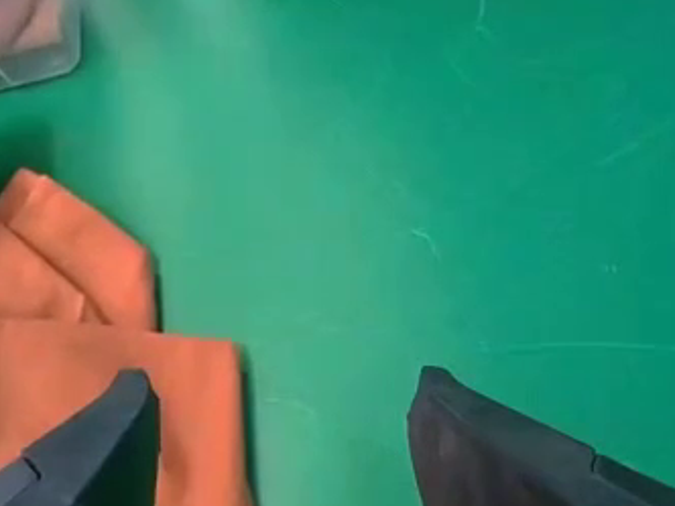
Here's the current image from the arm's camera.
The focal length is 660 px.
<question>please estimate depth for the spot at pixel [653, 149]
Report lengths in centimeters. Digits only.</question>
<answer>27.7</answer>
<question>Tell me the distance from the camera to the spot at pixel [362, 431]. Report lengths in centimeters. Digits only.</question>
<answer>23.2</answer>
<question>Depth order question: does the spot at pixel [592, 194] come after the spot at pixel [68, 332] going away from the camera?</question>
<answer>Yes</answer>
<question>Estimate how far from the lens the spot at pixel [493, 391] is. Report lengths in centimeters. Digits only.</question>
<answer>23.6</answer>
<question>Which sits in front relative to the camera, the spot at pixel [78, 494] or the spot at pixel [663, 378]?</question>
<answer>spot at pixel [78, 494]</answer>
